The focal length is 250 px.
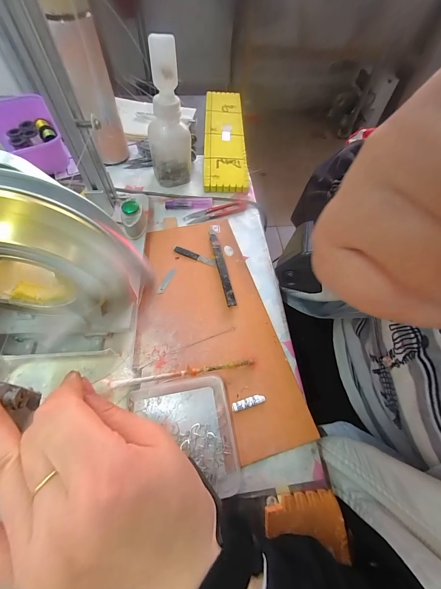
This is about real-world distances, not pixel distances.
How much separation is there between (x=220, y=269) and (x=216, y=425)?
0.19 metres

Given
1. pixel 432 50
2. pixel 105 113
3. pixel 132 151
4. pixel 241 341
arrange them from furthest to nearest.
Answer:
pixel 432 50 > pixel 132 151 > pixel 105 113 > pixel 241 341

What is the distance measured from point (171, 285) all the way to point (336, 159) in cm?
23.6

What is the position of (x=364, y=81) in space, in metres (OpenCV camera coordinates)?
(0.899, -1.331, 1.549)

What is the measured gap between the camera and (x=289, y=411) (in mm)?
271

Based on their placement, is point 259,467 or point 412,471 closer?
point 412,471

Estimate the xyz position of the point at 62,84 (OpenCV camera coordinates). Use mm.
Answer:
(-160, -212, 251)

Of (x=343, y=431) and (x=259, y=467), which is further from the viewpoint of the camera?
(x=343, y=431)

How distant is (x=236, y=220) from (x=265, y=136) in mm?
1725

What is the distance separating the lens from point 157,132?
0.37 meters

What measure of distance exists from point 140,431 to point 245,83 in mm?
1983

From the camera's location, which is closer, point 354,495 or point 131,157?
point 354,495

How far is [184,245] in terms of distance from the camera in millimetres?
377

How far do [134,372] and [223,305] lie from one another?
13.3 centimetres

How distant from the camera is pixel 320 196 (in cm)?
22.6

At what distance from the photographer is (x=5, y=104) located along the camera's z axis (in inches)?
17.63

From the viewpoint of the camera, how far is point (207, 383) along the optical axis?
281 mm

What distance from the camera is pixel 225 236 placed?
0.39m

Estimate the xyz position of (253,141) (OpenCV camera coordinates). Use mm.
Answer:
(227, -1056, 1718)

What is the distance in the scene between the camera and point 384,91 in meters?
1.55

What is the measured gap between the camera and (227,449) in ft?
0.82

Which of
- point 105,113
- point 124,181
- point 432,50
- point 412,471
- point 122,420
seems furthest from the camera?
point 432,50

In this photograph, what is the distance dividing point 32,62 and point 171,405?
35.1cm
